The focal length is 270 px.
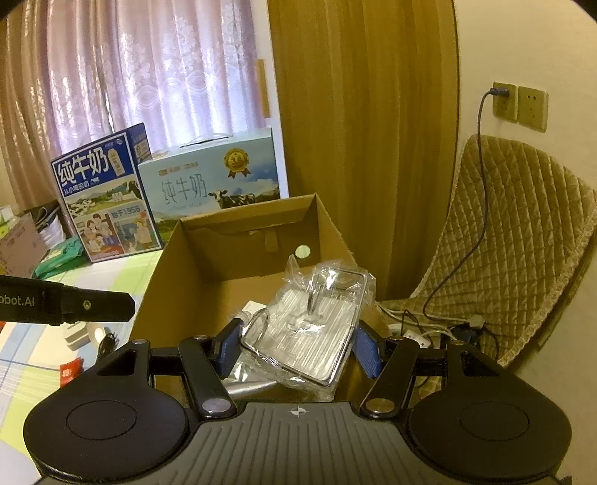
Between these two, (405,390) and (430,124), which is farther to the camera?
(430,124)

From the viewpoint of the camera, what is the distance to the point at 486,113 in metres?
0.519

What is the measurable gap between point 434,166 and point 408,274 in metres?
0.388

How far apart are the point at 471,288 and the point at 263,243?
0.546 metres

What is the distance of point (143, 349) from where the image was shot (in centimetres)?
7.8

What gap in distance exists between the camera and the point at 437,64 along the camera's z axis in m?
0.538

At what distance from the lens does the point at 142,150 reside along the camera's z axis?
0.489 m

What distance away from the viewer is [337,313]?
140 millimetres

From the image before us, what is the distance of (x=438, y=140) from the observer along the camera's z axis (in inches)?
26.23

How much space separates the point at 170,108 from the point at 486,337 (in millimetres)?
1627

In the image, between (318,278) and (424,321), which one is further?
(424,321)

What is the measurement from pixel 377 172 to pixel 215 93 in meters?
0.990

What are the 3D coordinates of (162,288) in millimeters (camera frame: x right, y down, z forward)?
(-157, 36, 297)

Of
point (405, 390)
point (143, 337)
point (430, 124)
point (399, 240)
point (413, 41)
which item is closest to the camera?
point (405, 390)

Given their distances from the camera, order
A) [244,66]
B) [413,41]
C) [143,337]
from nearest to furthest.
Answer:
[143,337] → [413,41] → [244,66]

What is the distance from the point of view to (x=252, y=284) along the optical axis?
45.5cm

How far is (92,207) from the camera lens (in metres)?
0.493

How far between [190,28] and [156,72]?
0.956ft

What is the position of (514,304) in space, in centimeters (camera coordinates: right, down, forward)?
(46.8, 10.0, 46.1)

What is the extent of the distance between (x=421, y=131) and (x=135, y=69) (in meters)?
1.397

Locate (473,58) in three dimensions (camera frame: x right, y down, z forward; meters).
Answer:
(0.458, -0.517, 0.476)

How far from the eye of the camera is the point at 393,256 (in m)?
0.869

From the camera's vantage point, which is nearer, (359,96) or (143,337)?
(143,337)
